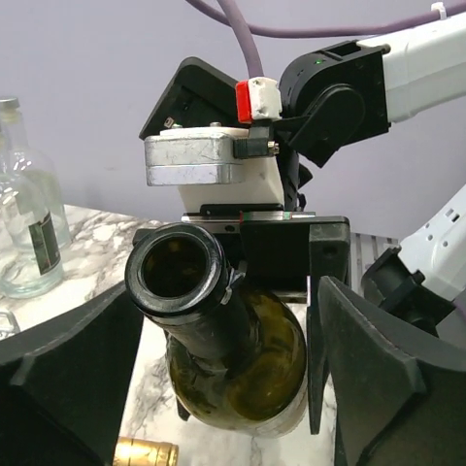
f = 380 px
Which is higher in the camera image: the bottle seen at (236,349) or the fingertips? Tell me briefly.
In the camera image, the fingertips appear higher than the bottle seen at (236,349).

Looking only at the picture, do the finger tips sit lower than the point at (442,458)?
No.

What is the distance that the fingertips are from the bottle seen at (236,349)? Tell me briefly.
The gap between the jaw tips and the bottle seen at (236,349) is about 0.026 meters.

